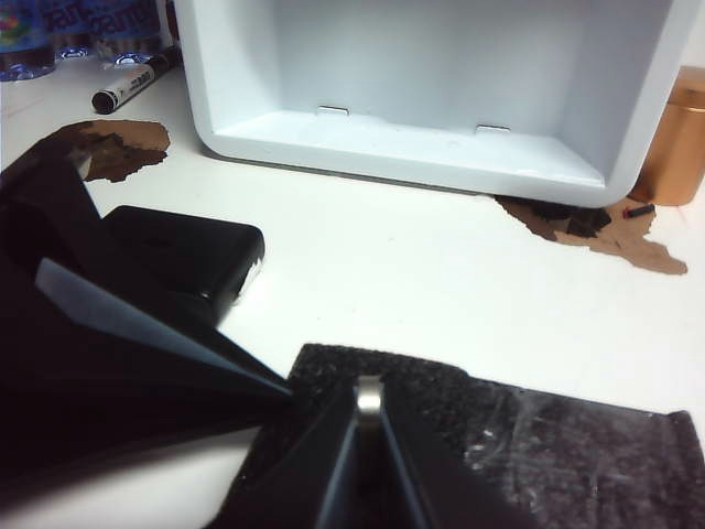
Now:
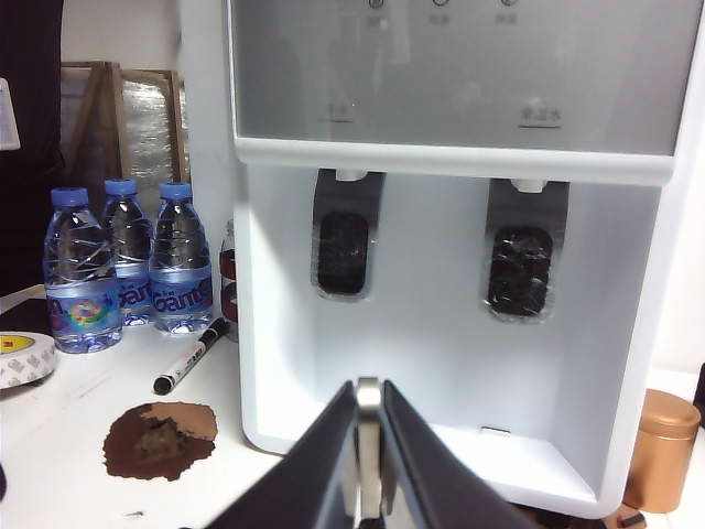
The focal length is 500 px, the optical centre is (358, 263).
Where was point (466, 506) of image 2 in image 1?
on the gripper
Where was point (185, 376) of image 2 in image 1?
[132, 98]
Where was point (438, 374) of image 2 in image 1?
[429, 50]
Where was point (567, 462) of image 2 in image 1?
[574, 153]
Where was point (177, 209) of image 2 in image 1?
out of view
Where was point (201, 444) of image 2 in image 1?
[150, 154]
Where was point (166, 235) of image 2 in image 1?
out of view
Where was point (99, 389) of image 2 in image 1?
[30, 109]
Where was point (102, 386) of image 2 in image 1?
[34, 106]
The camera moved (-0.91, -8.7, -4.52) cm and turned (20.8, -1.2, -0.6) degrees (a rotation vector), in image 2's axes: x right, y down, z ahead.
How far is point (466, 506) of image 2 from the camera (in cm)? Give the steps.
Match in image 1: it moves with the camera, so can't triangulate
Estimated depth ≈ 6.2 cm
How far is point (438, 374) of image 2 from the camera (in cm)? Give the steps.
Match in image 1: (429, 50)
Lens distortion: small
With the camera's turn undone = (429, 50) rotated by (-20.8, 1.2, 0.6) degrees = (435, 244)
Shift in y = 244 − 374 = -130 px
Pixels from centre = 244 − 263 = -19 px
Depth = (focal length × move down − pixels from centre × move ahead) ÷ shift = (500 × (-8.7) − (-19) × (-4.52)) ÷ (-130) = (-4350 − 85.88) ÷ (-130) = -4435.88 ÷ (-130) = 34.1 cm
